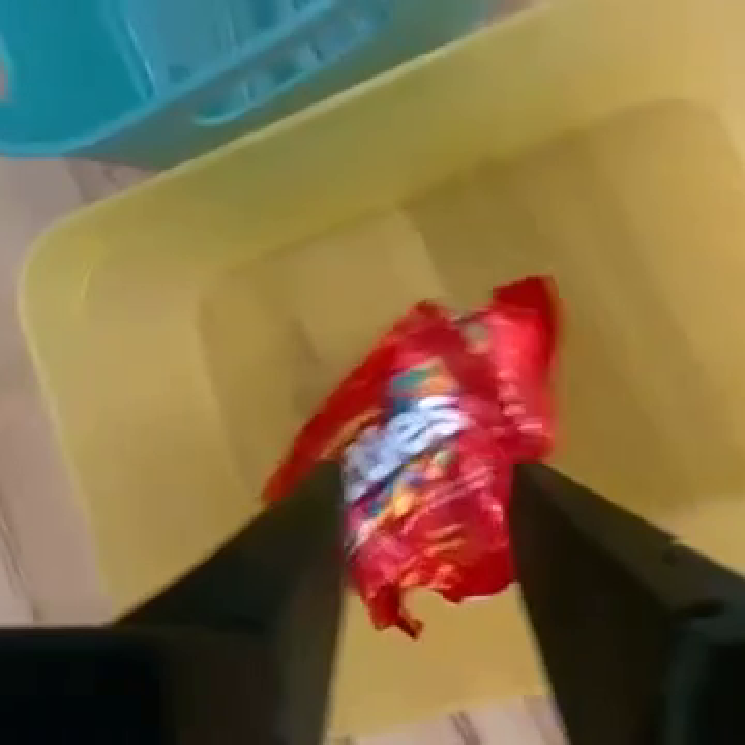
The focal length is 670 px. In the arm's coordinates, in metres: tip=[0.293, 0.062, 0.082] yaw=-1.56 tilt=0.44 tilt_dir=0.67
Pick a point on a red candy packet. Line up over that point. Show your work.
Red candy packet: at (433, 443)
Spot straight below the gripper: (476, 448)
Gap right in the image ≈ -0.010 m
Gap up in the image ≈ 0.001 m
Image right, in the arm's axes = (cos(yaw), sin(yaw)) = (cos(-1.56), sin(-1.56)) = (0.011, -1.000)
Image up, in the arm's axes = (-sin(yaw), cos(yaw)) = (1.000, 0.011)
Move = gap right × image right + gap up × image up = -0.010 × (0.011, -1.000) + 0.001 × (1.000, 0.011) = (0.001, 0.010) m
Target = tip + move = (0.293, 0.062) + (0.001, 0.010) = (0.294, 0.072) m
Distance to move = √(0.001² + 0.010²) = 0.010 m
Lined up before moving (within 0.02 m)? 0.010 < 0.02, so yes
